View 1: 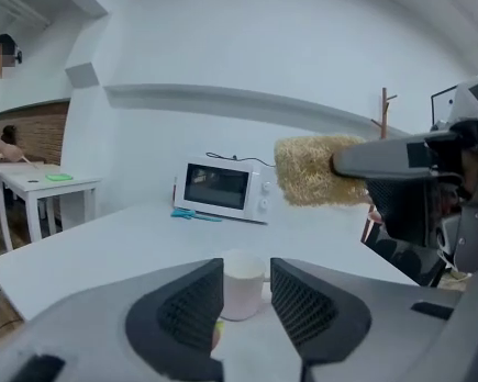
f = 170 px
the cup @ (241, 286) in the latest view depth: 220 millimeters
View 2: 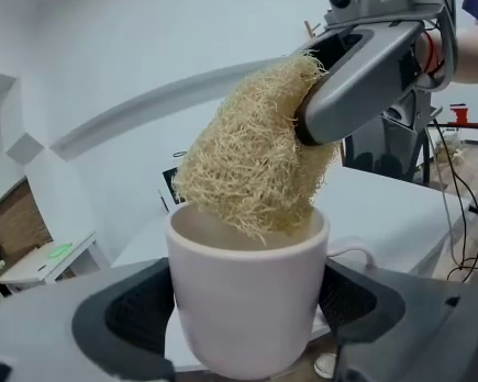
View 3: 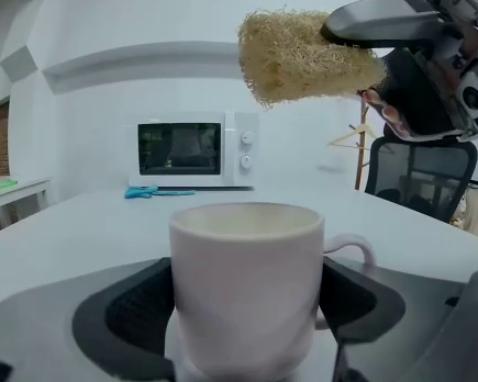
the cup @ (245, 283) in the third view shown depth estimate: 69 millimeters
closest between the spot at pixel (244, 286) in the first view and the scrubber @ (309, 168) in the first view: the scrubber @ (309, 168) in the first view
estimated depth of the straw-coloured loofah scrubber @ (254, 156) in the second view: 54 millimeters
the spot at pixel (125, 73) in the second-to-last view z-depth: 814 millimeters
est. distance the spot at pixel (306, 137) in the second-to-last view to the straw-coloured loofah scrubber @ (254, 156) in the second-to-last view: 29 millimeters
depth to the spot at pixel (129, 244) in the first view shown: 393 millimeters
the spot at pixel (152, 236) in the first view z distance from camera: 462 millimeters
